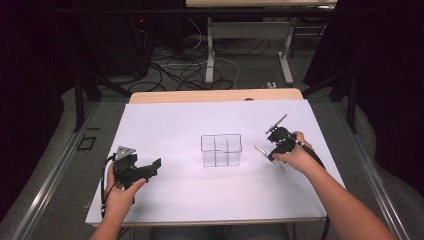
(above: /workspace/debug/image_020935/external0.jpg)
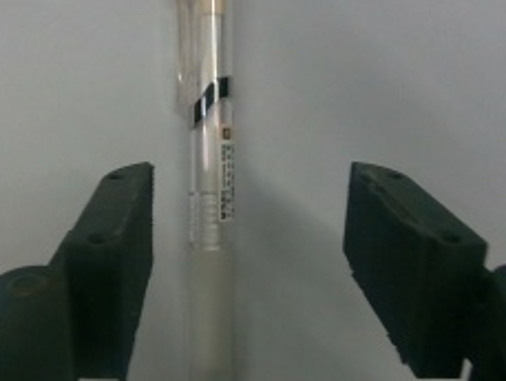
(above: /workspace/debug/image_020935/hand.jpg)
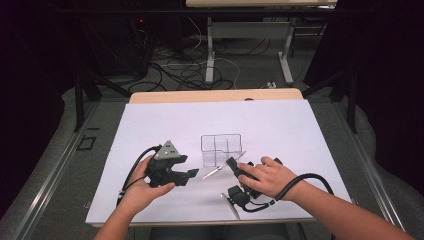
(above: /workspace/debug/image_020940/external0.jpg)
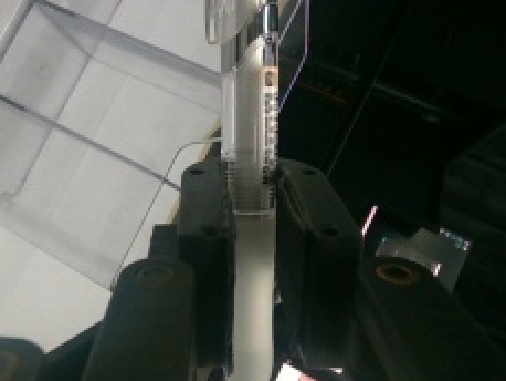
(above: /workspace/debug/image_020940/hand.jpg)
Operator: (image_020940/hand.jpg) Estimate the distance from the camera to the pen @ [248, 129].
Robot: 8.2 cm
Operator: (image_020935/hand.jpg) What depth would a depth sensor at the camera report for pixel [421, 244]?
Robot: 7.5 cm
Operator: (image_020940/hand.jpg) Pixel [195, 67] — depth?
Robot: 16.8 cm
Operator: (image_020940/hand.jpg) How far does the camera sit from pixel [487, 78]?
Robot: 206.0 cm
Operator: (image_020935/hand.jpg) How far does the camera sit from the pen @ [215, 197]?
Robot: 12.9 cm
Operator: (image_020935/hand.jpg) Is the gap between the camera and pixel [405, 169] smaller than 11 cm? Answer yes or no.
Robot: no
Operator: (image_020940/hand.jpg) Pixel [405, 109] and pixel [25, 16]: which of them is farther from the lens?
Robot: pixel [405, 109]
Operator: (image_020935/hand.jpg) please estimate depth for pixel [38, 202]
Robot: 12.6 cm
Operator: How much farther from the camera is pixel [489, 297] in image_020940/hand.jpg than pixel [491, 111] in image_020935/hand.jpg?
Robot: 350.7 cm
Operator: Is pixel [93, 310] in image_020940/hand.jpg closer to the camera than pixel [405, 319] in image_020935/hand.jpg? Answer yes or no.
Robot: no
